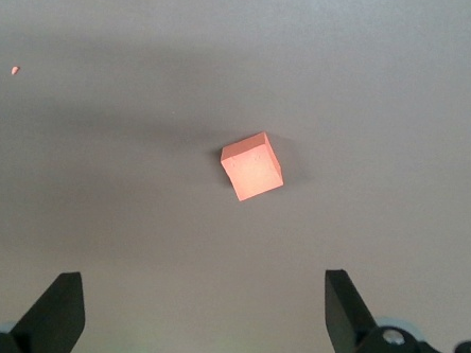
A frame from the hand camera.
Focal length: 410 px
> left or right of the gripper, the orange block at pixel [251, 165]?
right
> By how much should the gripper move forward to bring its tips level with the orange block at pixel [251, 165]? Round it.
35 centimetres
